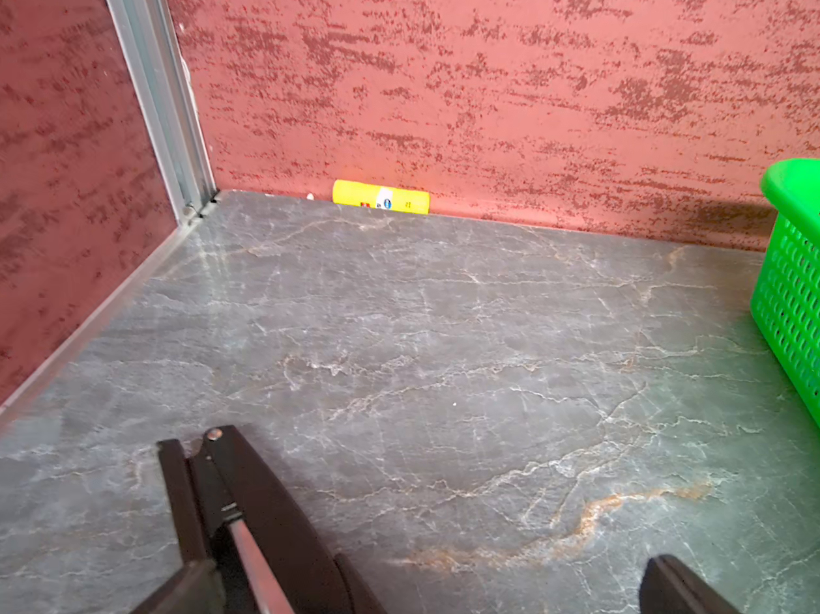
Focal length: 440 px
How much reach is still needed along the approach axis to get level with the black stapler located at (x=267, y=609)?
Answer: 3.7 cm.
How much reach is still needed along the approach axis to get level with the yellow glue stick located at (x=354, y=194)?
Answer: 38.9 cm.
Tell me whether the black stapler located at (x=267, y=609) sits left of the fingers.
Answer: Yep.
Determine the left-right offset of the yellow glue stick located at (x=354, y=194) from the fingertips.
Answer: 7.5 cm to the left.
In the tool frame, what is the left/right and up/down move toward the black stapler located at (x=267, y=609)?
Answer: 5.9 cm to the left / 6.8 cm down.
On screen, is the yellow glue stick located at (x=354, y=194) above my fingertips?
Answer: Yep.
